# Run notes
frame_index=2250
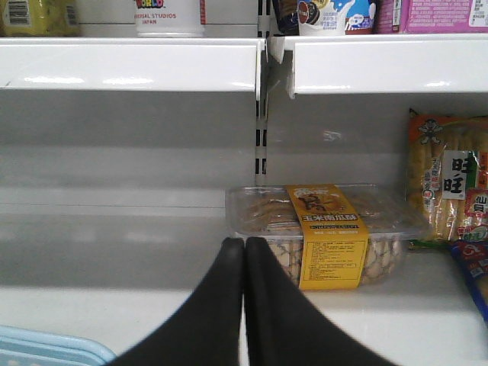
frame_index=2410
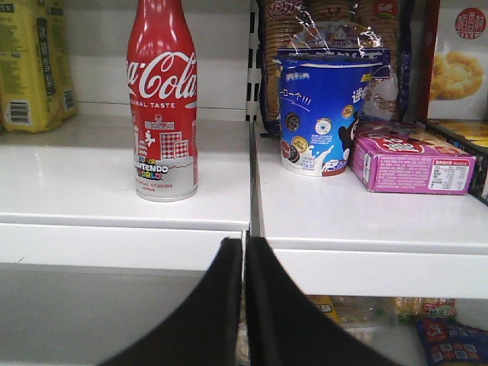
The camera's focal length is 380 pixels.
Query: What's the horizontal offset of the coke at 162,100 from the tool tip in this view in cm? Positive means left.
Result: 5.6
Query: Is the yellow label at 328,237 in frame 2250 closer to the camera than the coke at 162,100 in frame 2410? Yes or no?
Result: no
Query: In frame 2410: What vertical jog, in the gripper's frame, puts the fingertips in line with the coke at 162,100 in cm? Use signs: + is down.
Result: -2.1
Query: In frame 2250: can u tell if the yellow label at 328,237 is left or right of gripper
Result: right
